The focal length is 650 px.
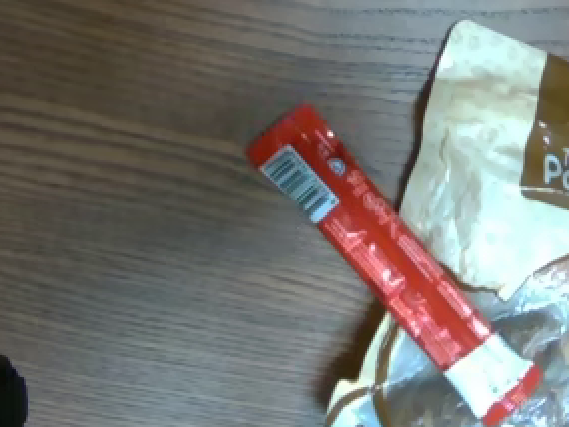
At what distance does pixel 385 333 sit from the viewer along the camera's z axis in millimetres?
279

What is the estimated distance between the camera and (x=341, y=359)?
0.304 metres

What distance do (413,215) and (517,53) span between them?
8.1 cm

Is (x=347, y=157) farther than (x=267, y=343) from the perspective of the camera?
No

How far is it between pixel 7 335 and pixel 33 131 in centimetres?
9.2

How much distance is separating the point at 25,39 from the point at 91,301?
11.2 centimetres

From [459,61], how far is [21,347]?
224mm

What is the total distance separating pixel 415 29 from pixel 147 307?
165mm

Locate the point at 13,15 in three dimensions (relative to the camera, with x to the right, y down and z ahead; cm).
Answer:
(-10.3, -7.7, 25.7)

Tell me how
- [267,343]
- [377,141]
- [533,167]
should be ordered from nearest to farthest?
[533,167]
[377,141]
[267,343]

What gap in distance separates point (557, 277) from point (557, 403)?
0.058 meters

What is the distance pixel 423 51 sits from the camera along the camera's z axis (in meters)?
0.260

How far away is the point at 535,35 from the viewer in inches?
10.15

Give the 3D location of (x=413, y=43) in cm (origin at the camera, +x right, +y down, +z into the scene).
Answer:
(5.3, -7.0, 25.9)

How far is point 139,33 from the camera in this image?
259 millimetres

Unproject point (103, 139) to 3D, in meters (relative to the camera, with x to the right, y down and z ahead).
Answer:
(-0.073, -0.031, 0.272)

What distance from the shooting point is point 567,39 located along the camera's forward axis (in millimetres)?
258

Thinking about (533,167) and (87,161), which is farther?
(87,161)

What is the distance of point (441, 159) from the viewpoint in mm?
258

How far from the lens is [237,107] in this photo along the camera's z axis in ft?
0.880

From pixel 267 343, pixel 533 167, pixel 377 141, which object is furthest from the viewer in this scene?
pixel 267 343

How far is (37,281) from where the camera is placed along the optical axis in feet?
0.956
